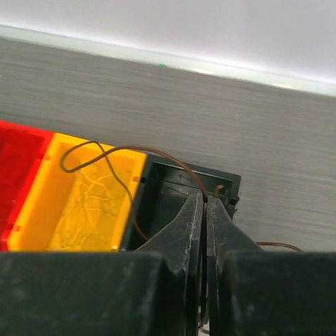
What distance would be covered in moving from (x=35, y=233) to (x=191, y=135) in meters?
0.250

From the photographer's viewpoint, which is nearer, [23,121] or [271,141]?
[271,141]

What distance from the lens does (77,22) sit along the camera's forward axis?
0.523 metres

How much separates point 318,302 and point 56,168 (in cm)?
40.9

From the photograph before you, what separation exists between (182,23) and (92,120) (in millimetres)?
206

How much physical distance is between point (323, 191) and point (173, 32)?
341mm

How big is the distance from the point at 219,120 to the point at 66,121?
0.792 feet

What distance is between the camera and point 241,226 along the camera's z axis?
424mm

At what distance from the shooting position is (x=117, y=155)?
0.395m

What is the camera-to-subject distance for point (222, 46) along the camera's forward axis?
18.99 inches

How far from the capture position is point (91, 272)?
0.035 m

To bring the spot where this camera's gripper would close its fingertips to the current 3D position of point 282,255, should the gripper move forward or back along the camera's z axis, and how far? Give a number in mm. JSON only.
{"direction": "back", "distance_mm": 115}

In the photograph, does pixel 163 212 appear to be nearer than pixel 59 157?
No

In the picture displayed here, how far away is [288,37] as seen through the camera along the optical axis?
42.6 cm

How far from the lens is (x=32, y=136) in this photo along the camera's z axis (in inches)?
16.34

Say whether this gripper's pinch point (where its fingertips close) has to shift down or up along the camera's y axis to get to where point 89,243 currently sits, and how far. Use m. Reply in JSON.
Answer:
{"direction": "down", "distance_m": 0.087}

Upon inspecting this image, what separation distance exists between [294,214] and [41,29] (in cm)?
52.7

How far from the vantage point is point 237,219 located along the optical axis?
427mm

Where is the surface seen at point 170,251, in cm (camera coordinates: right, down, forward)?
(0.1, 2.2, 8.0)

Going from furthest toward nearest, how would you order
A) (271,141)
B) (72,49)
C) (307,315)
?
(72,49), (271,141), (307,315)

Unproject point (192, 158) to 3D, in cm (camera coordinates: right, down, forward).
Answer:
(3.8, -1.4, 46.2)

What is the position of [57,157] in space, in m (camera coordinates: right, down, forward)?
(-0.136, -0.014, 0.404)

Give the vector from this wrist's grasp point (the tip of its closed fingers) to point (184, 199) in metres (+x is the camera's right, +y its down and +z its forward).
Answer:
(0.007, 0.028, 0.292)

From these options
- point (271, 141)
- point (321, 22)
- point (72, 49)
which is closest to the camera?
point (321, 22)

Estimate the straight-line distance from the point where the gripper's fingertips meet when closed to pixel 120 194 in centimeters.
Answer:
31.4

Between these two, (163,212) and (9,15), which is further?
(9,15)

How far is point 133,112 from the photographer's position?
19.53 inches
